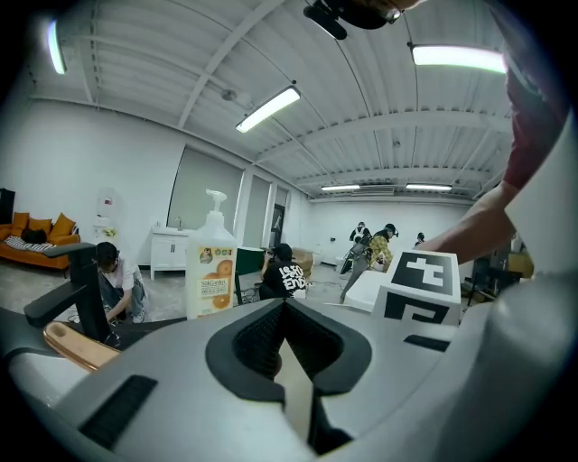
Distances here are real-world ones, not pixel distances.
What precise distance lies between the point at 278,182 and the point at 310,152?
1808mm

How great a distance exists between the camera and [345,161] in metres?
2.831

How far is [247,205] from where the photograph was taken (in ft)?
11.021

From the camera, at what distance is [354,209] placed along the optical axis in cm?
432.8

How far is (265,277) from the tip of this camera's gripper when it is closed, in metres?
1.323

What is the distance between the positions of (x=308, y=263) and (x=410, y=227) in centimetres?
330.2

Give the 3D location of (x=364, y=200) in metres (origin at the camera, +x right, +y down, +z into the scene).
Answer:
(2.605, -1.019, 4.105)

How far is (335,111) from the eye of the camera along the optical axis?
154.0 centimetres

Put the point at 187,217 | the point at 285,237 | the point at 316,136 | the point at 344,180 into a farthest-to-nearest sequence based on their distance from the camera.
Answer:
1. the point at 285,237
2. the point at 344,180
3. the point at 187,217
4. the point at 316,136

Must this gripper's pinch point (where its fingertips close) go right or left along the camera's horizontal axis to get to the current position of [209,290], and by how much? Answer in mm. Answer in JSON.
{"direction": "left", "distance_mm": 156}

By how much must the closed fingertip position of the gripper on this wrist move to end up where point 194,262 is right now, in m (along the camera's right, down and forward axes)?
(-0.174, 0.003, 0.108)

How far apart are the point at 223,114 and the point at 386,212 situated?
482.4 centimetres

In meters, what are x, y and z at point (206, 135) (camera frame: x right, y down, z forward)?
(-1.569, -1.891, 2.134)

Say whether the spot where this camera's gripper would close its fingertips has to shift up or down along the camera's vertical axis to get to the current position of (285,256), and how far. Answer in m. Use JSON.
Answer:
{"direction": "down", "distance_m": 0.218}

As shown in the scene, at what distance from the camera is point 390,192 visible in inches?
128.46

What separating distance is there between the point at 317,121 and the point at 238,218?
262.6 cm

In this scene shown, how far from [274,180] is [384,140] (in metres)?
3.030

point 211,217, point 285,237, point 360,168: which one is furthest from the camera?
point 285,237

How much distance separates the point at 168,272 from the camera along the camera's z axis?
6.411 feet

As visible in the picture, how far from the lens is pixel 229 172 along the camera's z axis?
2987mm

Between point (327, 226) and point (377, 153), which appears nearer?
point (377, 153)

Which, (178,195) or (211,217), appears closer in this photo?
(211,217)

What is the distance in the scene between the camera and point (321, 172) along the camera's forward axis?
3642 millimetres

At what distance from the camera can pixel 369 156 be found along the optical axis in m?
2.418

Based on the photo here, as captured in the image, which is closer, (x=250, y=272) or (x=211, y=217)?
(x=211, y=217)

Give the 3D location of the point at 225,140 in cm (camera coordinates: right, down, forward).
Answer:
(-128.6, -193.9, 243.7)

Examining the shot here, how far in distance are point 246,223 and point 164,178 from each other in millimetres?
2105
